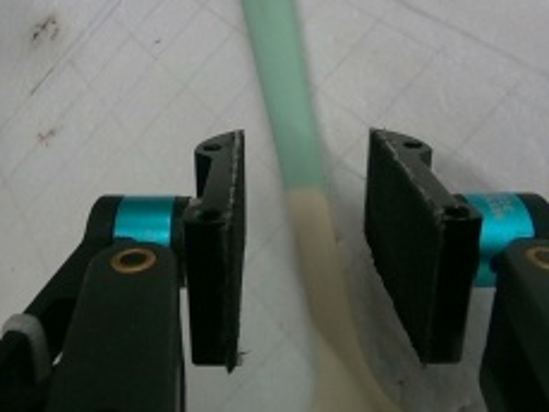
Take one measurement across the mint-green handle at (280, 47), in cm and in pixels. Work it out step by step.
True span ~ 1.4 cm
Opposite edges: (254, 53), (301, 43)
Span in the image = sqrt((301 - 254)**2 + (53 - 43)**2) = 48 px
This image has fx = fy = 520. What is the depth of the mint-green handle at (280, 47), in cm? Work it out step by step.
Distance from the camera = focal length * true span / span in the image = 520 * 1.4 / 48 = 15.2 cm
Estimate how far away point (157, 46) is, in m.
0.176
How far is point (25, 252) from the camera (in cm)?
17.0
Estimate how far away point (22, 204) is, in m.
0.181
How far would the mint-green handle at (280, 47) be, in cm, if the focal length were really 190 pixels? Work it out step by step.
Distance from the camera = focal length * true span / span in the image = 190 * 1.4 / 48 = 5.5 cm
